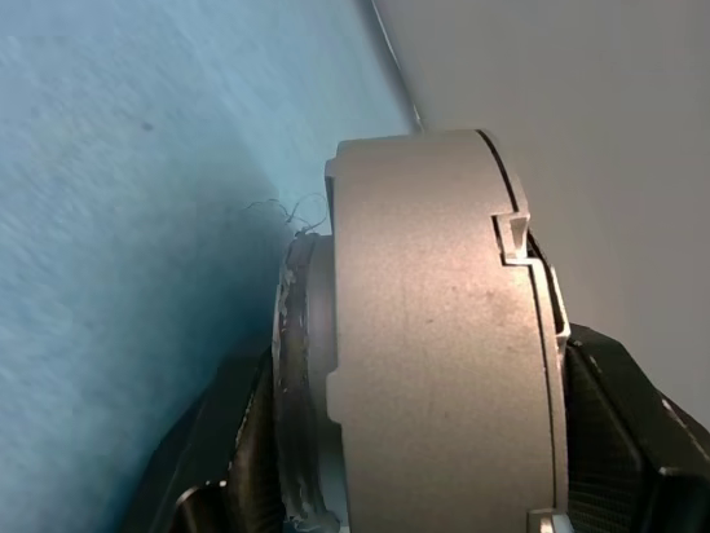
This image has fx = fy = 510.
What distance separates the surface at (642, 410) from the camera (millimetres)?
67 mm
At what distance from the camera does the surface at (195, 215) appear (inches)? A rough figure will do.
4 in
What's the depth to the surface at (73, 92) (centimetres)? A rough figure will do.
9 cm
